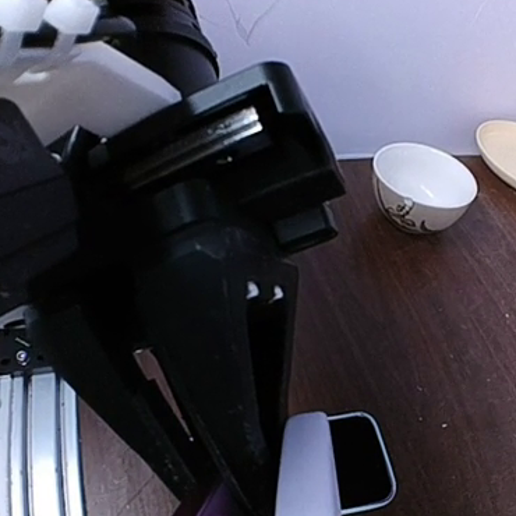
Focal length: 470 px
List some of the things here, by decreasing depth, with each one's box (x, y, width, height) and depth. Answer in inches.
- white bowl: [372, 142, 106, 92]; 20.5 in
- black smartphone: [328, 411, 68, 104]; 12.9 in

